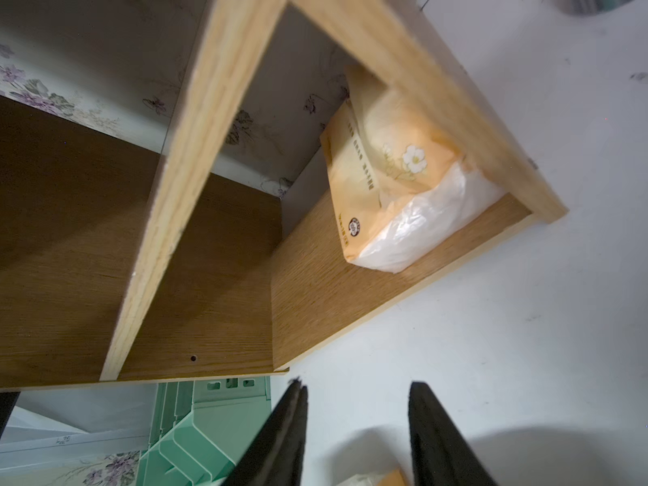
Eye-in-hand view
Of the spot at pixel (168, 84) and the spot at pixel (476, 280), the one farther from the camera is the spot at pixel (168, 84).
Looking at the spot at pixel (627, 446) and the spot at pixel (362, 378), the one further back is the spot at pixel (362, 378).
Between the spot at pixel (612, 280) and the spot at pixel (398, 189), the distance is 4.3 inches.
